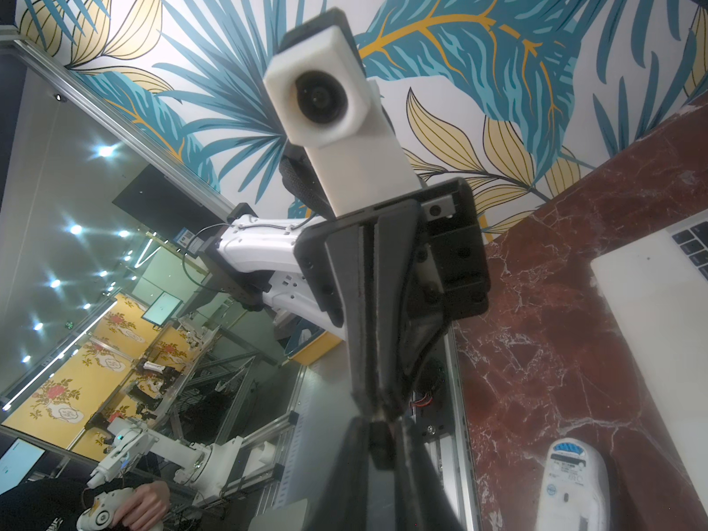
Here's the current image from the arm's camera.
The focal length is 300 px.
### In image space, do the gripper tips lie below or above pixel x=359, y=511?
In the photo, the gripper tips are above pixel x=359, y=511.

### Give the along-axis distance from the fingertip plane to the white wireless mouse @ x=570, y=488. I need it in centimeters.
11.2 centimeters more.

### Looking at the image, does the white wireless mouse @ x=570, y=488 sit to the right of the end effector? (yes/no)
Yes.

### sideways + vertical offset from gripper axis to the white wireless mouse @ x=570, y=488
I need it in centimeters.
Go 19.0 centimeters right and 23.5 centimeters down.

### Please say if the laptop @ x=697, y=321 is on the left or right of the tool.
The laptop @ x=697, y=321? right.

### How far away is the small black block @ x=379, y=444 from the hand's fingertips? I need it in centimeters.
That's about 1.0 centimeters.

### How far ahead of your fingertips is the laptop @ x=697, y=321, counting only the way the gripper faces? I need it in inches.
About 7.8 inches, forward only.

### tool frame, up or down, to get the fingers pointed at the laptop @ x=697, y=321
You'd move down.

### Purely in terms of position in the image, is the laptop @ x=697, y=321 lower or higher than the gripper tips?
The laptop @ x=697, y=321 is higher in the image.

